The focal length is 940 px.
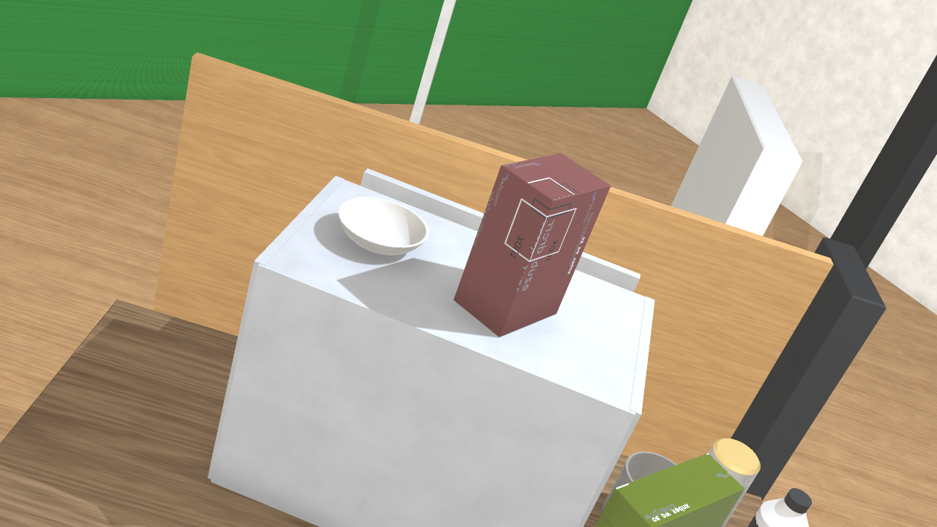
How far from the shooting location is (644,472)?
1254 mm

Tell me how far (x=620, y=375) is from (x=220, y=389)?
1.792ft

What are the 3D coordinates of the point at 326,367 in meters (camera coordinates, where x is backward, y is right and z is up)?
(-0.975, -0.147, -0.107)

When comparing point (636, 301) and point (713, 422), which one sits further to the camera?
point (713, 422)

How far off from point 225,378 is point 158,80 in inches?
91.83

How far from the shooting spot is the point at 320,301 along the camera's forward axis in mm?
939

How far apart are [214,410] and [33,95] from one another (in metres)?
2.316

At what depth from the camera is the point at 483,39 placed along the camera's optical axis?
400.7 cm

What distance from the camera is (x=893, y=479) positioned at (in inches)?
107.01

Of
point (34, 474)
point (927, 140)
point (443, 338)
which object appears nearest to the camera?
point (443, 338)

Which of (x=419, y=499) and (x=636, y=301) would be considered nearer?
(x=419, y=499)

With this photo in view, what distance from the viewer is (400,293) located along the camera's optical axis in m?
0.970

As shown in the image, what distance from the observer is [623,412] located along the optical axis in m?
0.916

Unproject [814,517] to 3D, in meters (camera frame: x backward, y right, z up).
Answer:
(-2.466, 0.907, -0.665)

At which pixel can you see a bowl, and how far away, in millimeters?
(382,225), 1064 millimeters

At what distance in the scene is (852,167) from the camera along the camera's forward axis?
401.5 centimetres

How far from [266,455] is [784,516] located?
0.635 m

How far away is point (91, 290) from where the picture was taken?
2.364 m
